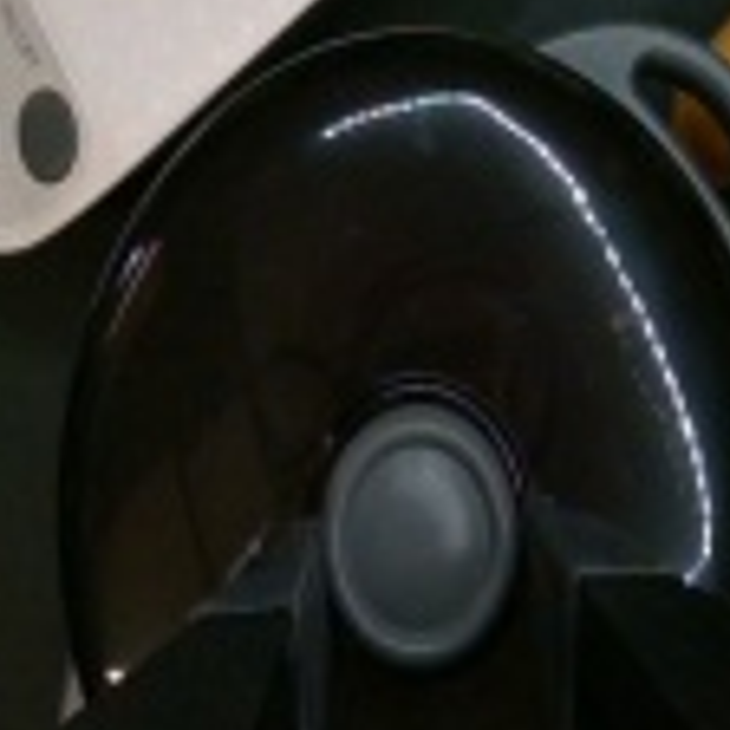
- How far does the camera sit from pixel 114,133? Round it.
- 19 cm or so.
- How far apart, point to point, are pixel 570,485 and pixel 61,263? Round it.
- 13 cm or so.
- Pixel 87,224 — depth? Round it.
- That's 22 cm.
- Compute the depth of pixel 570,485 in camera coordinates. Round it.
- Maybe 14 cm.
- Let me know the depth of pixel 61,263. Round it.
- I'd say 22 cm.
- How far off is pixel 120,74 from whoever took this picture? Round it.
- Close to 19 cm.
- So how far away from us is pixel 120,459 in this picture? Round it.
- 15 cm or so.
